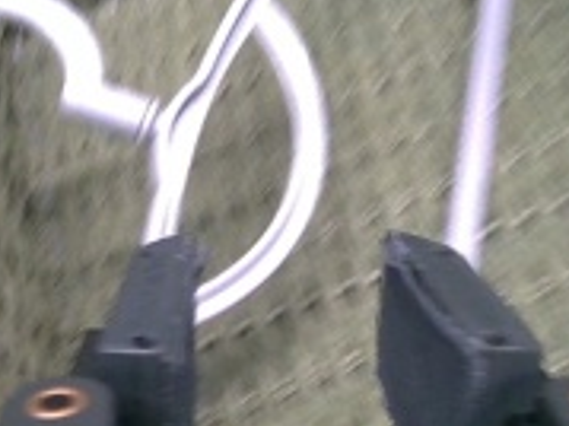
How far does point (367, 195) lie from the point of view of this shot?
245 mm
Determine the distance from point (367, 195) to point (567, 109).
74 mm
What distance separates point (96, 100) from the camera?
198 mm
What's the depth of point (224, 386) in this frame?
221 mm
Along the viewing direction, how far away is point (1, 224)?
226 mm
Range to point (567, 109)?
247 mm
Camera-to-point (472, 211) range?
234 mm
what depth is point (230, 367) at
224 mm
